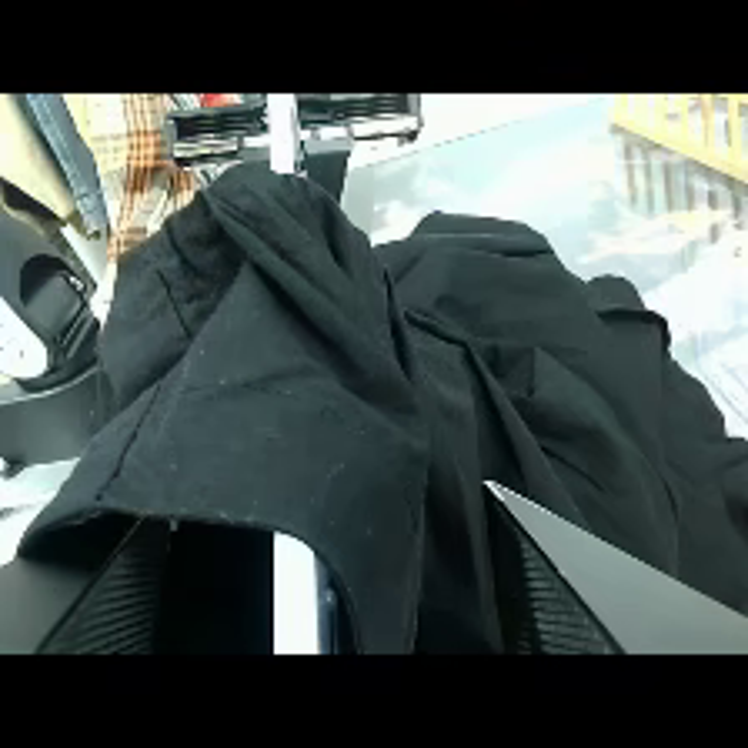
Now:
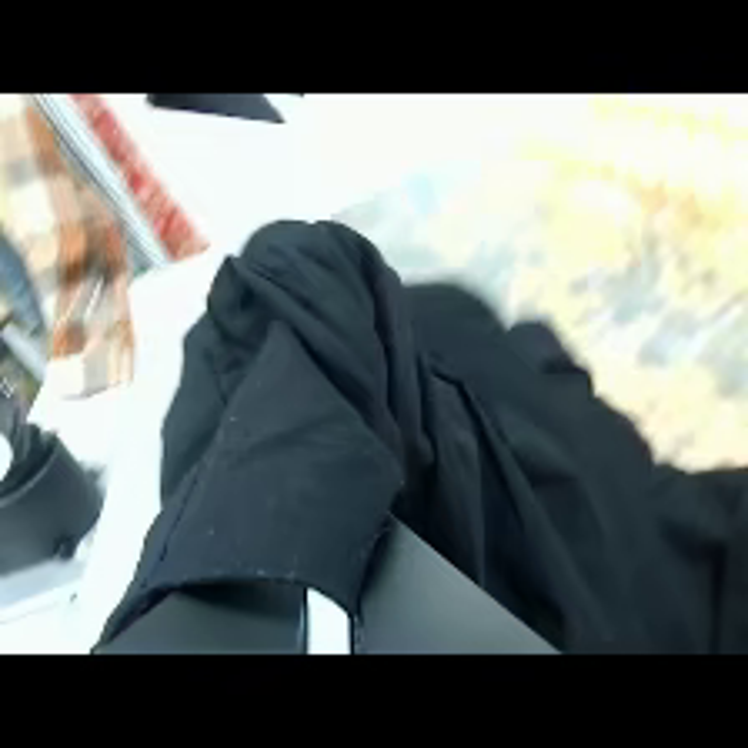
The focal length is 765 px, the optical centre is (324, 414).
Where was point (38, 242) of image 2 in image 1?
[110, 145]
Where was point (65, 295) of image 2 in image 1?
[129, 202]
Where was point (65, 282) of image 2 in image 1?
[130, 189]
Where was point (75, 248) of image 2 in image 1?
[144, 158]
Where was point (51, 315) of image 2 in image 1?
[114, 219]
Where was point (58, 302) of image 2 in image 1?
[122, 207]
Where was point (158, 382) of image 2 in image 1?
hidden
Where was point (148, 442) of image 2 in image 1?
hidden
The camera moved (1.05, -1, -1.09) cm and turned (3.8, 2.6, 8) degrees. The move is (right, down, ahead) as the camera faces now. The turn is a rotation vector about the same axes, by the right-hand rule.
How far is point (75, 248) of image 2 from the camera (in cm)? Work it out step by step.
In image 1: (144, 158)
Lens distortion: small
Corrected for the turn = (144, 158) rotated by (-3.8, -2.6, -8) degrees = (80, 240)
Shift in y = 240 - 248 = -8 px, too small to triangulate
Depth ≈ 98.8 cm
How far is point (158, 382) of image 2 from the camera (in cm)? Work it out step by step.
In image 1: hidden, so can't triangulate
Depth ≈ 84.9 cm
